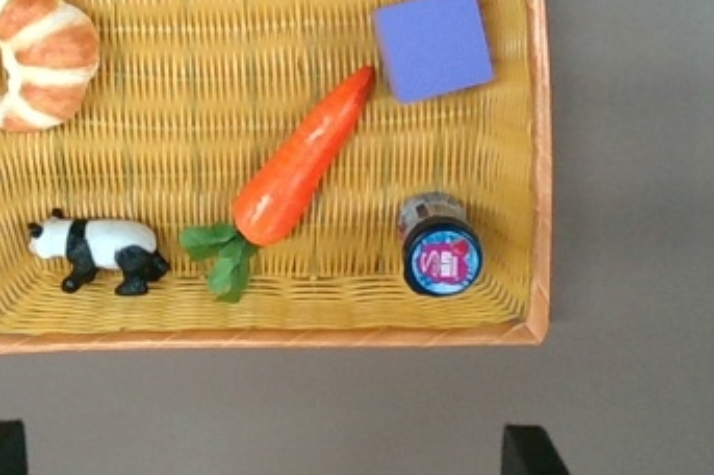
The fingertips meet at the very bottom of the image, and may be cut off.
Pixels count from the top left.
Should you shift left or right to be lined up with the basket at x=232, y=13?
left
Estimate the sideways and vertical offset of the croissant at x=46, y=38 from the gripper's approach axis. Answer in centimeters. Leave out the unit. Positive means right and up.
(-16.1, 11.3)
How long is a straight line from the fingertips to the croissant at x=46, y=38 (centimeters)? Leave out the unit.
41.1
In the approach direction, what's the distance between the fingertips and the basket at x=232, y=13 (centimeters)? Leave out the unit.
40.5
